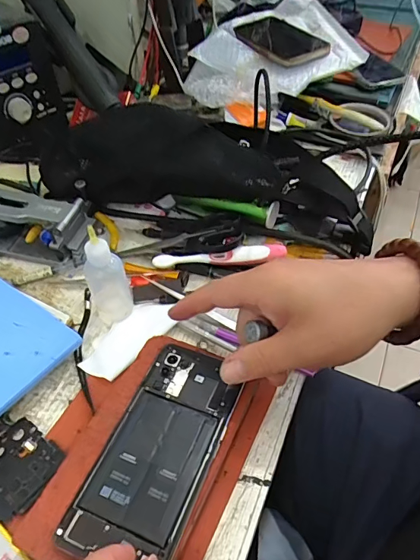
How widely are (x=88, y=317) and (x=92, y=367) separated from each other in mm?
65

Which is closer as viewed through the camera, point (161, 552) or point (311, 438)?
point (161, 552)

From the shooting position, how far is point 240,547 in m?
0.282

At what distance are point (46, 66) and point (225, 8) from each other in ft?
2.193

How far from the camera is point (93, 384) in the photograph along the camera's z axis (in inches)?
14.20

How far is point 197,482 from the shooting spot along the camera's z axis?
27.5cm

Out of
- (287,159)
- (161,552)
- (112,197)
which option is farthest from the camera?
(112,197)

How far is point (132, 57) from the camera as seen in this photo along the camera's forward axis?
0.655 meters

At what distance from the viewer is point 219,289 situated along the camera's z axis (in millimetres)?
302

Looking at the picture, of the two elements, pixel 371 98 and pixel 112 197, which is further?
pixel 371 98

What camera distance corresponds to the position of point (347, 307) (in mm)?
270

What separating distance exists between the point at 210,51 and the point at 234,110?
0.361 feet

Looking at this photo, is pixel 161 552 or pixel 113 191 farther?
pixel 113 191

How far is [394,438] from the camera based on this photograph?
491 mm

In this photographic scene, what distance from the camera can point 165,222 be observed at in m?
0.511

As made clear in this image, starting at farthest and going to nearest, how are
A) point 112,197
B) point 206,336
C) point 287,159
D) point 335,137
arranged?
point 335,137
point 112,197
point 287,159
point 206,336

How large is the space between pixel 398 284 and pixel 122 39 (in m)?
0.564

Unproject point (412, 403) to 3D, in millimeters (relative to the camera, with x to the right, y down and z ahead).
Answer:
(272, 166, 574)

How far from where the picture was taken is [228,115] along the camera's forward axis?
63.2 cm

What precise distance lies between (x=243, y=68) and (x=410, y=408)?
0.532 meters

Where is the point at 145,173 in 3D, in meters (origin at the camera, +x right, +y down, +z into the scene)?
(-0.074, -0.120, 0.496)

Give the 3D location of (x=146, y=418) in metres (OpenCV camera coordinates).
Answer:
(-0.045, 0.099, 0.303)

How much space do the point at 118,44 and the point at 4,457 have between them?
58.3 cm
